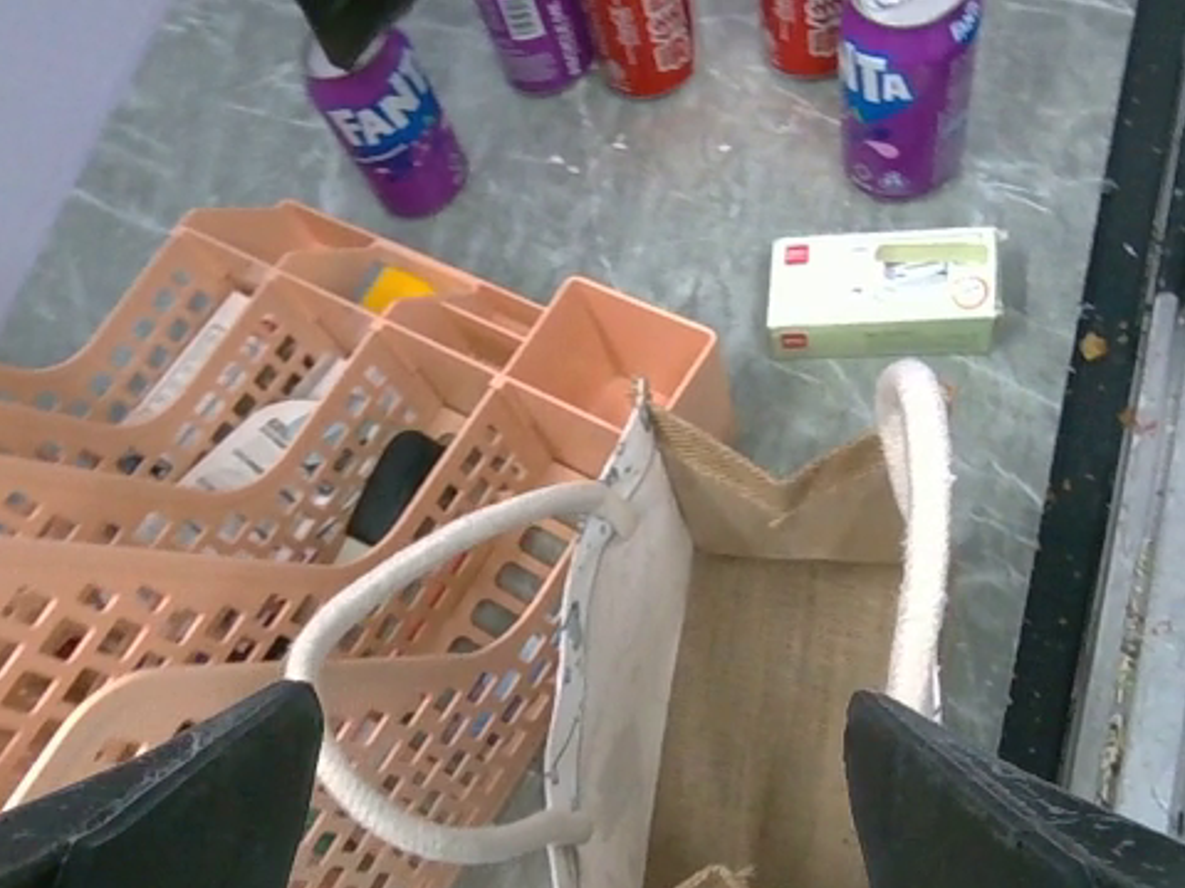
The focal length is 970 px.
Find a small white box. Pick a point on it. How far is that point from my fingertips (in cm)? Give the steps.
Where the fingertips would meet: at (597, 712), depth: about 14.9 cm
Small white box: at (896, 293), depth: about 48.0 cm
Forward = object depth - fingertip depth = 48.0 - 14.9 = 33.1 cm
Right of the fingertips: about 15.2 cm
Down from the fingertips: about -16.7 cm
Straight-line distance = sqrt(forward^2 + right^2 + down^2) = sqrt(33.1^2 + 15.2^2 + (-16.7)^2) = 40.1 cm
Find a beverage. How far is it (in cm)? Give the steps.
Position in the image: (906, 53)
Opposite edges: (844, 95), (968, 95)
Size in the image = 968 - 844 = 124 px
Real size: about 6.0 cm
Distance = focal length * real size / size in the image = 970 * 6.0 / 124 = 46.9 cm
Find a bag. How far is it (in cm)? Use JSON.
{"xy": [735, 597], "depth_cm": 48.3}
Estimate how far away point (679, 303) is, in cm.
55.4
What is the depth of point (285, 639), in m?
0.42
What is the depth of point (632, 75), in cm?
59.0
